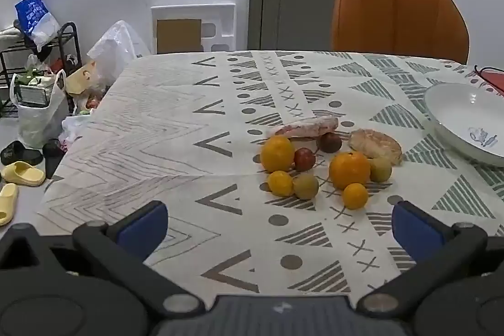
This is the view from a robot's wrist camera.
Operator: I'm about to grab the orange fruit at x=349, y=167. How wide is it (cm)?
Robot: Probably around 4.2 cm.
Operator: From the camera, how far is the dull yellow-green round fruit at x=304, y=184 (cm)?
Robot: About 32.3 cm.
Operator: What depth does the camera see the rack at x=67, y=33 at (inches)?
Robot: I'd estimate 61.9 in.
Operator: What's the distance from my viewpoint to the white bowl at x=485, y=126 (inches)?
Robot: The depth is 18.4 in.
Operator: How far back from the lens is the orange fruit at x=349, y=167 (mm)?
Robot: It's roughly 333 mm from the lens.
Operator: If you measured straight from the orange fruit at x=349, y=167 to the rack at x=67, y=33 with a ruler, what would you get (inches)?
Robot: Straight line: 72.5 in.
